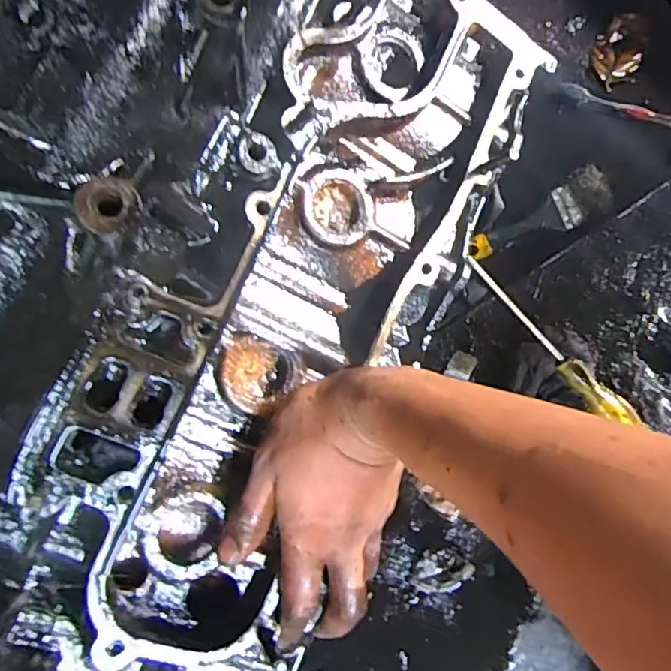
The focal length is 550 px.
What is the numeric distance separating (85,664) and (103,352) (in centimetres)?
15.1

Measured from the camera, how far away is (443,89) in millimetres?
374

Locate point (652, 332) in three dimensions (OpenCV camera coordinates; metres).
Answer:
(0.320, -0.003, 0.550)

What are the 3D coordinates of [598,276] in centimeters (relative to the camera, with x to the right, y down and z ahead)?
(27.3, -6.1, 56.5)

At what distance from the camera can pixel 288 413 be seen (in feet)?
0.971

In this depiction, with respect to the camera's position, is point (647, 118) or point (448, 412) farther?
point (647, 118)

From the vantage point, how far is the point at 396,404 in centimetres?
24.5

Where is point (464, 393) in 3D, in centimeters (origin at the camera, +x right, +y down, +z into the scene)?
(5.6, 2.5, 23.5)

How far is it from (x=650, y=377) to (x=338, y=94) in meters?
0.413

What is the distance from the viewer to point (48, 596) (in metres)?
0.280

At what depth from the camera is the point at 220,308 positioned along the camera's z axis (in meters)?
0.294

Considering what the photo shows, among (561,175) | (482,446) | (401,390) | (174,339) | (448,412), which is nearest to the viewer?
(482,446)

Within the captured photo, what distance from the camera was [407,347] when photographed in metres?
0.366

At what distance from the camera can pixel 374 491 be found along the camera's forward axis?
0.297m

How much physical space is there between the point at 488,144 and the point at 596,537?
0.969 ft

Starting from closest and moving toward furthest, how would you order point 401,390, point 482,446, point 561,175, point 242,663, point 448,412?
point 482,446
point 448,412
point 401,390
point 242,663
point 561,175

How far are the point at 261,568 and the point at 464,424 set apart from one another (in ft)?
0.557

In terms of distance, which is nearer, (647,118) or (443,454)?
(443,454)

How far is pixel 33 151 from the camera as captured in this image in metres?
0.209

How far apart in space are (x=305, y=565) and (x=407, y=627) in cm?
27.8

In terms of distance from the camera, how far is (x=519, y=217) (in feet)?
1.822

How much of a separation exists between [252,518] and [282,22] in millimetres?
279

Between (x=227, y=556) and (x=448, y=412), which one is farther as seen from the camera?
(x=227, y=556)
